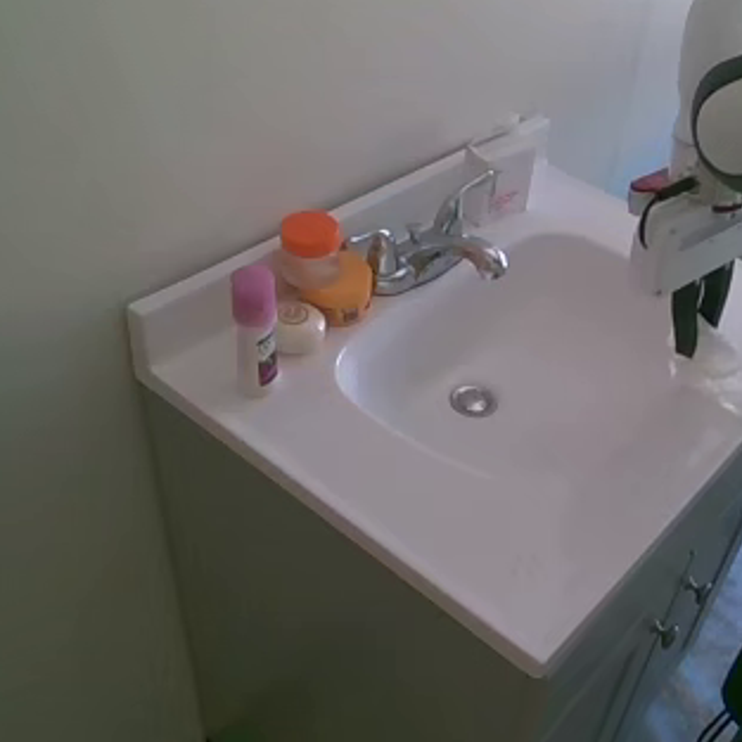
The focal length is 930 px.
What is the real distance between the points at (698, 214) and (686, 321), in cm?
12.5
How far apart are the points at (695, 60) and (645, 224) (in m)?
0.139
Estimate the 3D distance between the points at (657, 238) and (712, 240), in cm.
7.9
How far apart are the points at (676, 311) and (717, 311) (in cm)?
4.8
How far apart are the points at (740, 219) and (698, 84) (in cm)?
15.2
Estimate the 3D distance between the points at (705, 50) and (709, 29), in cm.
1.7
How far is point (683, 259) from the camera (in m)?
0.846
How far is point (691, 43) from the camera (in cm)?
77.9
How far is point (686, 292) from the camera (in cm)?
89.8
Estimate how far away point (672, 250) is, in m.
0.826
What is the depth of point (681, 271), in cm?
85.1
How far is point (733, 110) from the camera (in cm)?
67.4
